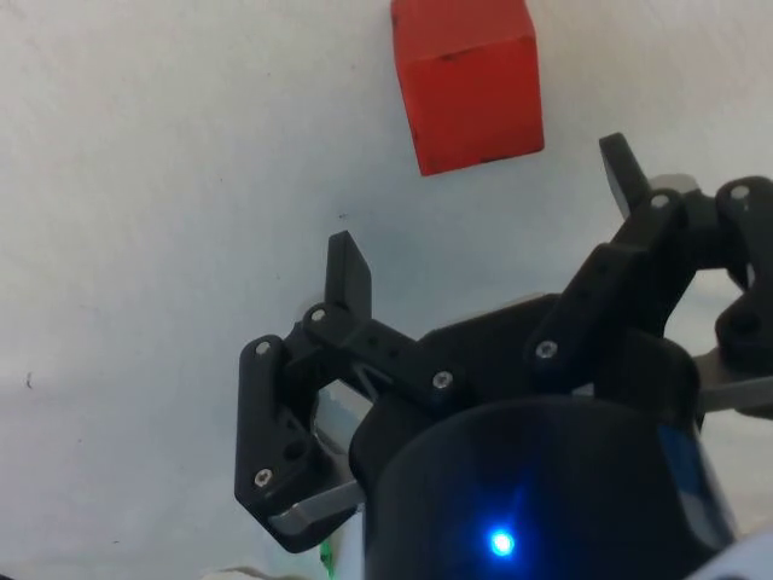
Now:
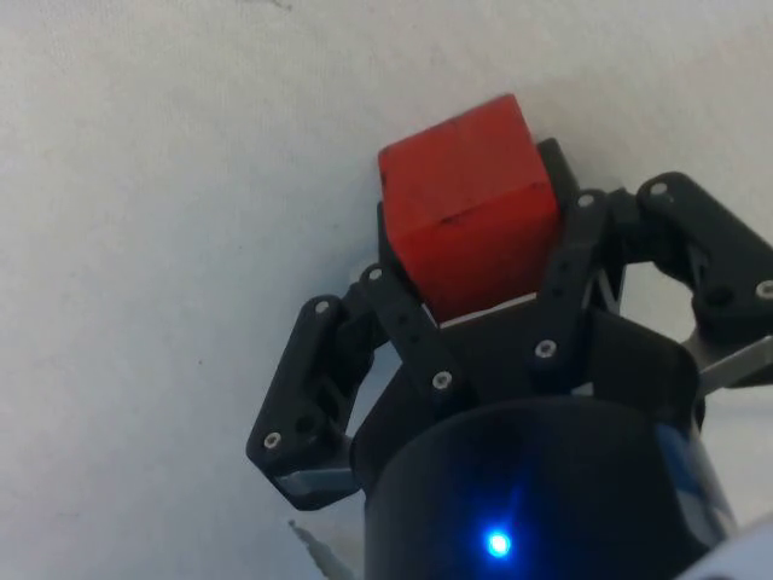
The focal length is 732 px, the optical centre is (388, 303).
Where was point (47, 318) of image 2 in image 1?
[97, 115]
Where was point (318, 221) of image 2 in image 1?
[338, 60]
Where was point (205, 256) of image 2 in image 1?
[238, 78]
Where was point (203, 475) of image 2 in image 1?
[212, 288]
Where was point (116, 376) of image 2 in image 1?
[148, 181]
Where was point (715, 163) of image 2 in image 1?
[691, 58]
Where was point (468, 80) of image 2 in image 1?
out of view
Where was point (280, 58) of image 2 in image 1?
out of view
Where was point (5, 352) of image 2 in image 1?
[57, 142]
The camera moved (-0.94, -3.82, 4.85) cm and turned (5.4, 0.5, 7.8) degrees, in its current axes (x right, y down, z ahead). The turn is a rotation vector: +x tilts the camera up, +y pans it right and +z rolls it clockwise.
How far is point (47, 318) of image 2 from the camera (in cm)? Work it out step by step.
Match in image 1: (97, 115)
Lens distortion: small
Without the rotation = (97, 115) rotated by (-5.4, -0.5, -7.8) degrees = (77, 227)
Shift in y = 227 − 318 = -91 px
Pixels from centre = 227 − 303 = -76 px
Depth = (focal length × move down − pixels from centre × move ahead) ÷ shift = (732 × (-3.82) − (-76) × 4.85) ÷ (-91) = (-2796.24 − (-368.6)) ÷ (-91) = -2427.64 ÷ (-91) = 26.7 cm
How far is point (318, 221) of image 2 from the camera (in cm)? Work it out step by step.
Match in image 1: (338, 60)
Lens distortion: small
Without the rotation = (338, 60) rotated by (-5.4, -0.5, -7.8) degrees = (306, 143)
Shift in y = 143 − 221 = -78 px
Pixels from centre = 143 − 303 = -160 px
Depth = (focal length × move down − pixels from centre × move ahead) ÷ shift = (732 × (-3.82) − (-160) × 4.85) ÷ (-78) = (-2796.24 − (-776)) ÷ (-78) = -2020.24 ÷ (-78) = 25.9 cm
